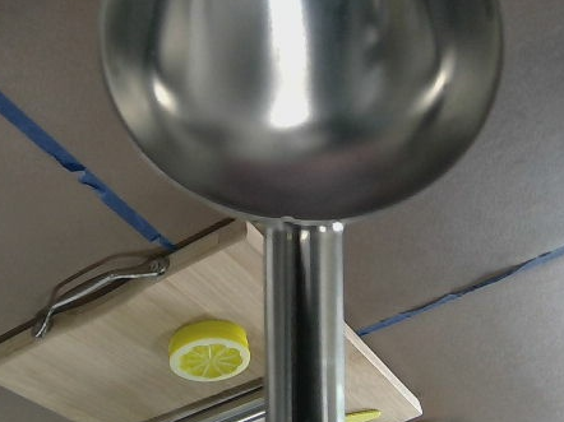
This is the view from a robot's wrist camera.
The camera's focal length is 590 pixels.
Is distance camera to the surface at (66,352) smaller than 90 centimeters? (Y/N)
Y
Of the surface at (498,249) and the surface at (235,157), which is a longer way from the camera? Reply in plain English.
Out of the surface at (498,249) and the surface at (235,157), the one further from the camera is the surface at (498,249).
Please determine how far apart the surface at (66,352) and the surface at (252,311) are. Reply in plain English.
Taking depth into account, the surface at (66,352) and the surface at (252,311) are 13.9 centimeters apart.
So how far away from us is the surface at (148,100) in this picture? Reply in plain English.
The z-distance from the camera to the surface at (148,100) is 13.2 centimeters.
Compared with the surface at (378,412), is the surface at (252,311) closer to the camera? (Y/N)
Y
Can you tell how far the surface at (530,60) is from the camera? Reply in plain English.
Looking through the camera, the surface at (530,60) is about 32.8 centimeters away.
